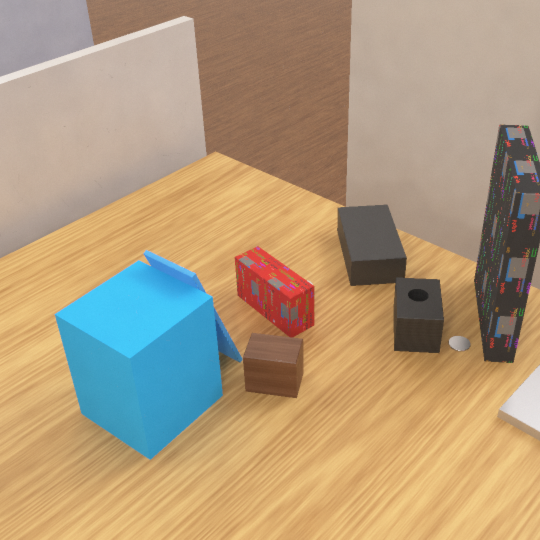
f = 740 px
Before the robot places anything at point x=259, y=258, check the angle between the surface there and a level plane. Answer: 0 deg
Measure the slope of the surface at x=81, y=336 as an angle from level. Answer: 89 deg
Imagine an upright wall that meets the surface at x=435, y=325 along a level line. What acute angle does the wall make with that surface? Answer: 0 deg
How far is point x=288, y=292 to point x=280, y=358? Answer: 9.1 centimetres
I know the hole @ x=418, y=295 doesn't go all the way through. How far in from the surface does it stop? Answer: 1.2 centimetres
